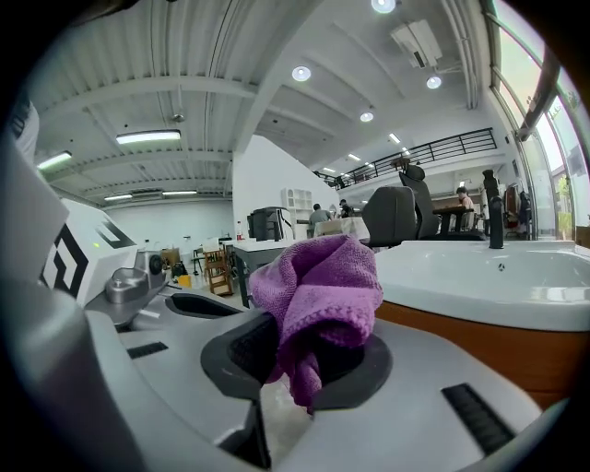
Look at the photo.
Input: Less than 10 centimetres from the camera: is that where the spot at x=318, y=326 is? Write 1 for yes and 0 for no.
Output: 1
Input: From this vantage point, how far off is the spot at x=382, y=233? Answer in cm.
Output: 94.6 centimetres
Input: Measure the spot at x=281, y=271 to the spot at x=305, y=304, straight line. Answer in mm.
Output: 32 millimetres
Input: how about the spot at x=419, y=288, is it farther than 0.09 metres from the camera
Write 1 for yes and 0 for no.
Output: 1
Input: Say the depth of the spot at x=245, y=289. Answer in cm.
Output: 142.5 centimetres
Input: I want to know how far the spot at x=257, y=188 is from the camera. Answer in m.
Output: 3.224 metres
